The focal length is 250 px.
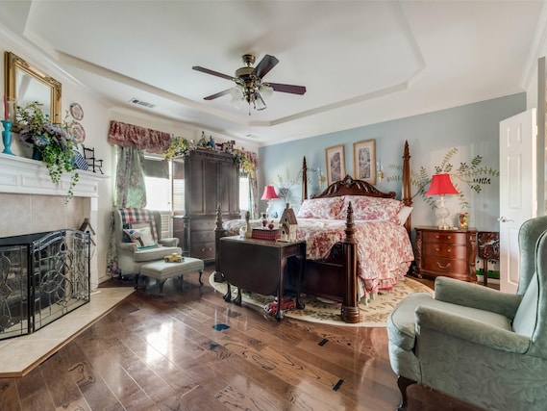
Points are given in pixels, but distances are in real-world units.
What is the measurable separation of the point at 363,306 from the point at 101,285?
133 inches

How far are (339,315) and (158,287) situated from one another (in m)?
2.36

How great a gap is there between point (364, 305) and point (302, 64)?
275 centimetres

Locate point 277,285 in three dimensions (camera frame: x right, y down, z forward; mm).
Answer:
(37, 749, 2378)

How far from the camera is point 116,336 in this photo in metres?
2.15

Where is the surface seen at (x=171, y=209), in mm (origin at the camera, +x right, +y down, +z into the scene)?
(-1849, 73, 4628)

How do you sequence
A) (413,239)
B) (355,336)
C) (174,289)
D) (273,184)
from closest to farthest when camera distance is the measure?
(355,336)
(174,289)
(413,239)
(273,184)

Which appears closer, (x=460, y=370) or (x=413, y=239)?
(x=460, y=370)

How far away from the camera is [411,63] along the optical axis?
9.19 feet

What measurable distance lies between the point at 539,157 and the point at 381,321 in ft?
7.36

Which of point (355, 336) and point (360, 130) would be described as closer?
point (355, 336)

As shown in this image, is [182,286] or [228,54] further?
[182,286]

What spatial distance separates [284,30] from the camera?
90.1 inches

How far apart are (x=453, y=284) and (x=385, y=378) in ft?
2.43

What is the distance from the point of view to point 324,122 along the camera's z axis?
4722 mm

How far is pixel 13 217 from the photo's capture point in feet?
7.60

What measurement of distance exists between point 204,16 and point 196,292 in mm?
2912

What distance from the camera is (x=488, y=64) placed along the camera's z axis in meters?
2.73

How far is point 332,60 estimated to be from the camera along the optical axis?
9.10 ft

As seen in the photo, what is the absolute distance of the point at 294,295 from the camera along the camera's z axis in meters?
2.88

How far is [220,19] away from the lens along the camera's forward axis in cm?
216

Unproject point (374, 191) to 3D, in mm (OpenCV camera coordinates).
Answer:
(1766, -249, 4421)

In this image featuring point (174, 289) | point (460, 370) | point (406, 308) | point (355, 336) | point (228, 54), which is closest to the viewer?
point (460, 370)
